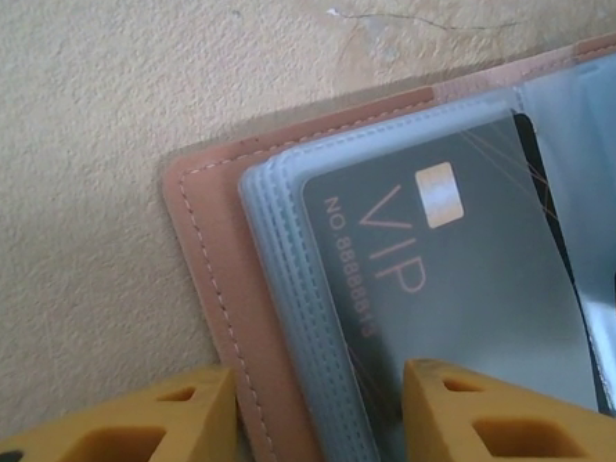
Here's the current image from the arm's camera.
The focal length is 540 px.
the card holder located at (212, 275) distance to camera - 96 millimeters
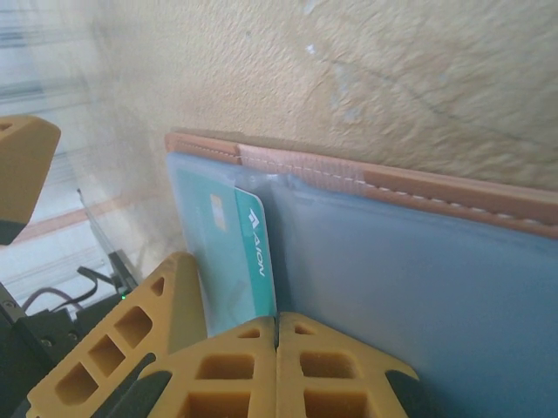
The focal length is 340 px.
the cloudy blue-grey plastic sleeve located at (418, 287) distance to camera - 62 millimeters
